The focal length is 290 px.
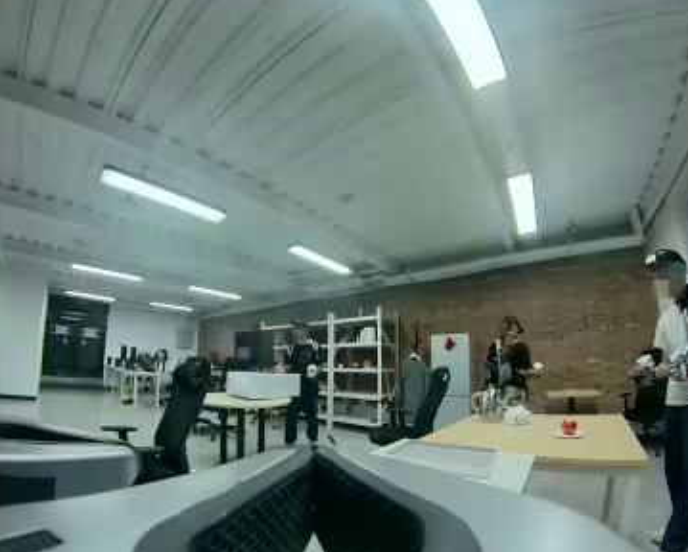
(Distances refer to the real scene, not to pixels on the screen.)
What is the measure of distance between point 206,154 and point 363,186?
60.03 inches

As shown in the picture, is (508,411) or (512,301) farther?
(512,301)

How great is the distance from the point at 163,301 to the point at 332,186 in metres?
4.591

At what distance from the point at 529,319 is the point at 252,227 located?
400.8cm

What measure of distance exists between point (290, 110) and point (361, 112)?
50.4 cm

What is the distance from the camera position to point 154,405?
479.5 centimetres

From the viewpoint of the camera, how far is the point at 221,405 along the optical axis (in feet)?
7.361

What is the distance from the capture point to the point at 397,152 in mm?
2413

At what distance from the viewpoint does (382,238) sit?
13.697 ft

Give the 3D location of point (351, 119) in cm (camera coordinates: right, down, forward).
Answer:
(6.9, -116.8, 206.4)

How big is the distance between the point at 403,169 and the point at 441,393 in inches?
81.84

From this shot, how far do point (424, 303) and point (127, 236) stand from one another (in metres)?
4.565

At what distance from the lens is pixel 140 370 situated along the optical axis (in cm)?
485.6

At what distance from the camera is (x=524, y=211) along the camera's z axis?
8.476 feet

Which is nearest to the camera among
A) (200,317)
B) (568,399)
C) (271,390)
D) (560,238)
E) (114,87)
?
(114,87)

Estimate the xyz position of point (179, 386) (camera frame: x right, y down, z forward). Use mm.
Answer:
(-1144, 752, 1729)

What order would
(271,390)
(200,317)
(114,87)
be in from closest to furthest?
(114,87)
(271,390)
(200,317)

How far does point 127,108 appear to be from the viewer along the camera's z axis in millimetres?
1672

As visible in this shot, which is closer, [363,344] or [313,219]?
[313,219]

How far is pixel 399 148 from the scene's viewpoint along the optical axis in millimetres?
2367

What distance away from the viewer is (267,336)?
4734 mm

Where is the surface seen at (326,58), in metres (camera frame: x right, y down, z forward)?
(-0.082, -1.313, 1.554)

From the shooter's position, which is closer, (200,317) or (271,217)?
(271,217)
